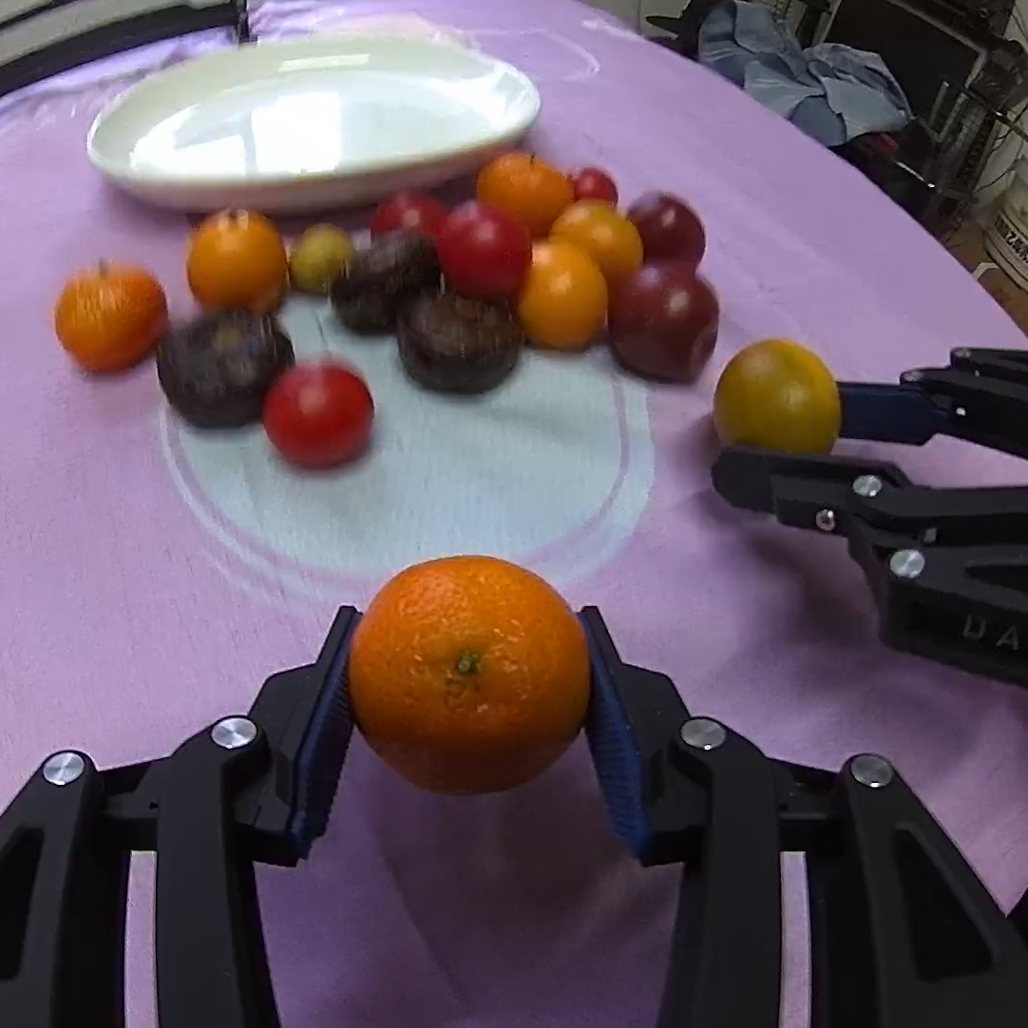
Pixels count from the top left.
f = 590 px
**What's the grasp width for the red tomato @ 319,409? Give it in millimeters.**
~31 mm

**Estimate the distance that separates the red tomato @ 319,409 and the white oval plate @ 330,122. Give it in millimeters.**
~241 mm

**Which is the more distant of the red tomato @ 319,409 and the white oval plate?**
the white oval plate

